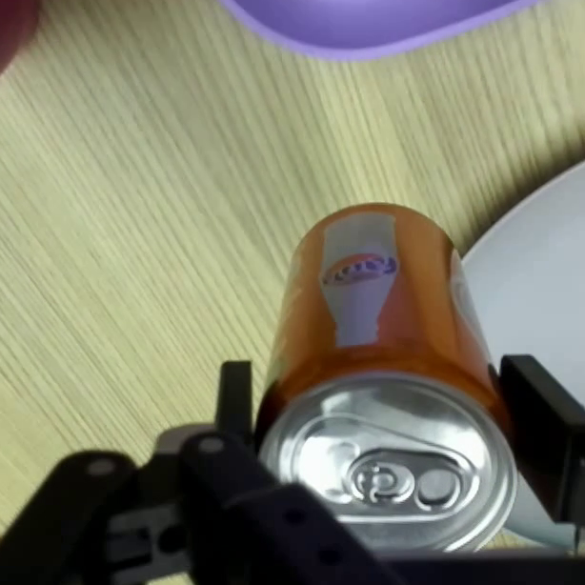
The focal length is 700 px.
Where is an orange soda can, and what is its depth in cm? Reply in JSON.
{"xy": [381, 421], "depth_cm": 13.8}
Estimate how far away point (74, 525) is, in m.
0.10
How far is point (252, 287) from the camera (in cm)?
34.4
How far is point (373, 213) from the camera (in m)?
0.20
